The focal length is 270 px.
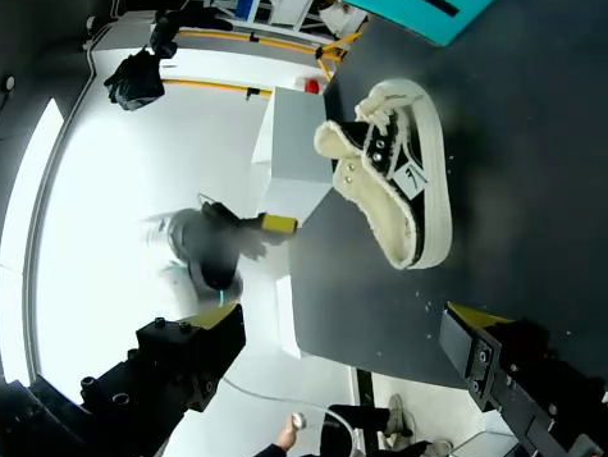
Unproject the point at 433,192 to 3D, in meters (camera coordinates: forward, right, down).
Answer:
(0.264, 0.137, -0.038)

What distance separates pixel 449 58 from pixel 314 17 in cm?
263.2

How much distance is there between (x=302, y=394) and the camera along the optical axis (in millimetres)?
1596

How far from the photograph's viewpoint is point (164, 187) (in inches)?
66.65

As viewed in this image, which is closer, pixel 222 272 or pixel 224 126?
pixel 222 272

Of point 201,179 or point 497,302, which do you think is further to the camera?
point 201,179

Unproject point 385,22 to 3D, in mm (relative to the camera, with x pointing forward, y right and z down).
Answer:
(389, 141, -394)

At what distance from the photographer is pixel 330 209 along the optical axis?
0.596m

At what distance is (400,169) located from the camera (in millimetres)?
269

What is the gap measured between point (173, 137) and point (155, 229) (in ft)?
5.566

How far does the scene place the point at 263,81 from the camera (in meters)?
2.222

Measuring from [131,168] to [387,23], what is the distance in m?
1.894

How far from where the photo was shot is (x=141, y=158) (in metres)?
1.681

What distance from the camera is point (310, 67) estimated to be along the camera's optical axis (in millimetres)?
2109

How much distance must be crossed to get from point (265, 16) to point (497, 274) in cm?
279.3

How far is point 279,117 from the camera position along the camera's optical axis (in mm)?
607

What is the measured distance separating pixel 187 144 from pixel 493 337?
6.842 feet

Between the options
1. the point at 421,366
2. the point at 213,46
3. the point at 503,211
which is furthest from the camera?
the point at 213,46

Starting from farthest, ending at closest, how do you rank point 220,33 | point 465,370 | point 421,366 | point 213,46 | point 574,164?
point 213,46 > point 220,33 > point 421,366 > point 574,164 > point 465,370

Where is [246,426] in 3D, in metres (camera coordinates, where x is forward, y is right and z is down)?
(1.405, -0.433, 1.300)

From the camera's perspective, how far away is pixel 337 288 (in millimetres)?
551

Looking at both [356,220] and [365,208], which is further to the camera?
[356,220]

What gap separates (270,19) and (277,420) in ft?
10.182
